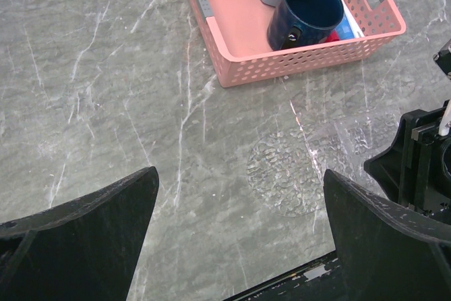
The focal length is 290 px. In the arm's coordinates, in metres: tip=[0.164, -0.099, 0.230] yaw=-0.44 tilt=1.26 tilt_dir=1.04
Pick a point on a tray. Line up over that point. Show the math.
Tray: pixel (233, 14)
Going straight down, the gripper lands at: (194, 216)
Error right in the picture ≈ 0.035 m
Error up in the picture ≈ 0.307 m
Picture right, in the arm's axes = (cos(yaw), sin(yaw)) = (cos(-0.44), sin(-0.44)) = (0.905, -0.426)
Picture up, in the arm's axes = (-sin(yaw), cos(yaw)) = (0.426, 0.905)
Move = error right × picture right + error up × picture up = 0.035 × (0.905, -0.426) + 0.307 × (0.426, 0.905) = (0.162, 0.263) m
New position = tip + move = (0.164, -0.099) + (0.162, 0.263) = (0.326, 0.164) m
Length of the move = √(0.162² + 0.263²) = 0.309 m
Already lined up (within 0.02 m)? 0.309 ≥ 0.02, so no
